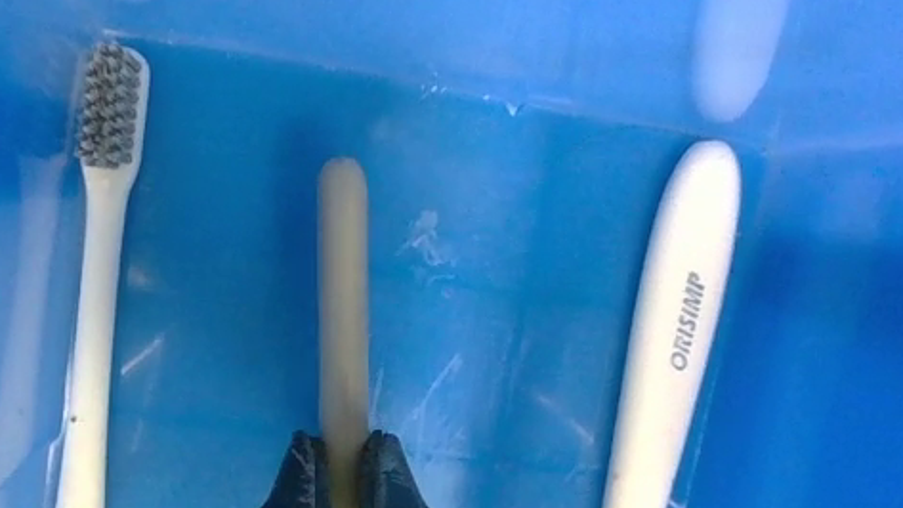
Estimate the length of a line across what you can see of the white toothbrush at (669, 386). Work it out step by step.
True size: about 1.4 cm
Edges: (625, 377), (697, 393)
Size in pixels = sqrt((697 - 625)^2 + (393 - 377)^2) = 74 px
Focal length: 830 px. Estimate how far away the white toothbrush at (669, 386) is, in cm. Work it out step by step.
Distance from the camera = focal length * true size / size in pixels = 830 * 1.4 / 74 = 15.7 cm
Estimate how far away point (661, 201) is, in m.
0.154
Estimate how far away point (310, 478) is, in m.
0.120
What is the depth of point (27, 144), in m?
0.120
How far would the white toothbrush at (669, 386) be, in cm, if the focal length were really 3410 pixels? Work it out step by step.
Distance from the camera = focal length * true size / size in pixels = 3410 * 1.4 / 74 = 64.5 cm
